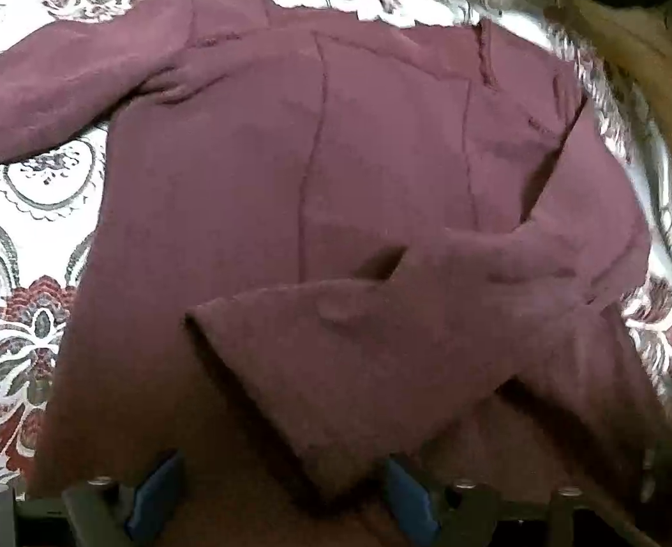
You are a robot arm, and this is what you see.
What's the as-the-crow-flies distance from the maroon long-sleeved garment @ [380, 164] to the point at [467, 99]? In m, please. Answer: Approximately 0.140 metres.
What's the as-the-crow-flies distance from the point at [26, 236] to the point at [404, 89]? In m, please. Answer: Approximately 0.290 metres.
What's the as-the-crow-flies distance from the point at [384, 347] to the point at [172, 325]? In m, please. Answer: Approximately 0.088 metres.
What's the as-the-crow-flies distance from the point at [411, 315] to the point at [600, 194]? In m, please. Answer: Approximately 0.234 metres.
Could you figure out which of the maroon long-sleeved garment @ [380, 164] and the point at [172, 325] is farther away? Answer: The maroon long-sleeved garment @ [380, 164].
For this image, determine the depth of the point at [600, 194]. In m, please. Answer: Approximately 0.338 metres.
